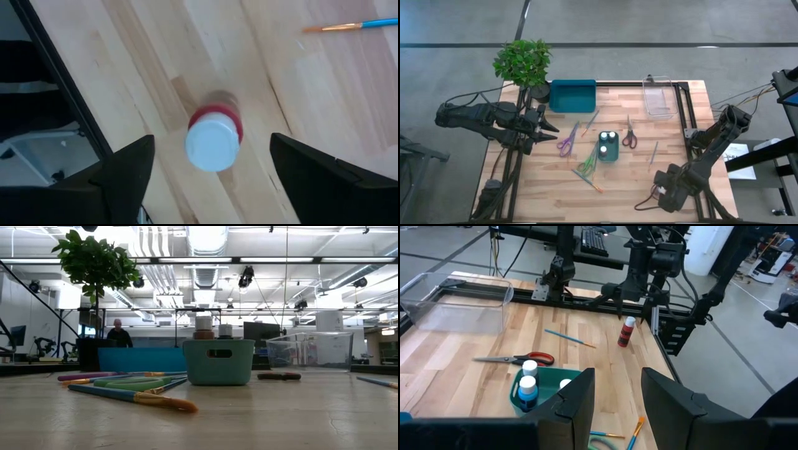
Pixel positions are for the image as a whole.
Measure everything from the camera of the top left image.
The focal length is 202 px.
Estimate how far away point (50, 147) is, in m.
1.217
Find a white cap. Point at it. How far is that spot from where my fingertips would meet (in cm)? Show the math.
Where the fingertips would meet: at (217, 144), depth ~ 10.9 cm
White cap: at (213, 138), depth ~ 9.7 cm
Ahead = object depth - fingertip depth = 9.7 - 10.9 = -1.2 cm
Right of the fingertips ~ -0.3 cm
Down from the fingertips ~ -0.5 cm
Total distance = sqrt(ahead**2 + right**2 + down**2) = sqrt((-1.2)**2 + (-0.3)**2 + (-0.5)**2) = 1.3 cm
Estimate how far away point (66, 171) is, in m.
1.237
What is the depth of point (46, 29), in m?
0.206
